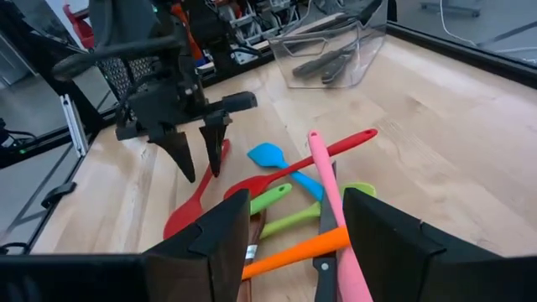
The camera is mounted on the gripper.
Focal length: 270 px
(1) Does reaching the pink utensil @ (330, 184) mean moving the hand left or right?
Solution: right
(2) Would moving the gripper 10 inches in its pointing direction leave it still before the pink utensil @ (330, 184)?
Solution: nope
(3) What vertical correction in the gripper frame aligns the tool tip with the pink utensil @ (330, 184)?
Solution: 2.8 inches down
